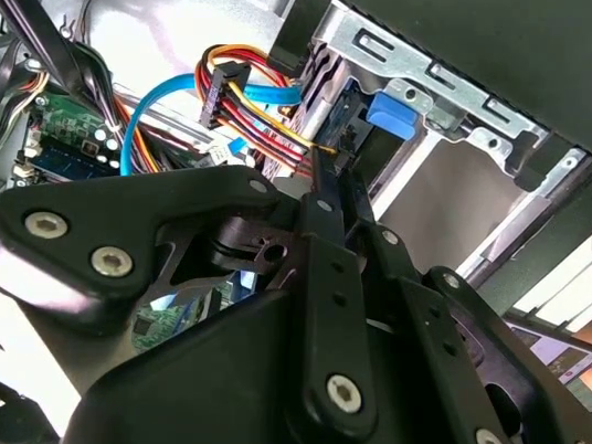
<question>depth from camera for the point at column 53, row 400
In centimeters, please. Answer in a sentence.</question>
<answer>The depth of the point at column 53, row 400 is 6.9 cm.</answer>
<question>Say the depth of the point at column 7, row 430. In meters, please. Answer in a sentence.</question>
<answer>The point at column 7, row 430 has a depth from the camera of 0.325 m.</answer>
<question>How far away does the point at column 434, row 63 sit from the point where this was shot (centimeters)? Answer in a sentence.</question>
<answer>Relative to the camera, the point at column 434, row 63 sits at a depth of 12.7 cm.</answer>
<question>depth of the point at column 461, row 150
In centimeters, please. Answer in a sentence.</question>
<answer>From where the picture was taken, the point at column 461, row 150 is about 24.6 cm away.</answer>
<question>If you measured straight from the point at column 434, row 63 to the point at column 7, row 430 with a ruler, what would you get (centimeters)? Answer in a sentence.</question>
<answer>A string stretched from the point at column 434, row 63 to the point at column 7, row 430 would measure 38.0 cm.</answer>
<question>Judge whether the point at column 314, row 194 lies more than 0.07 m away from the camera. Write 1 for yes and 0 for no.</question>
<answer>1</answer>
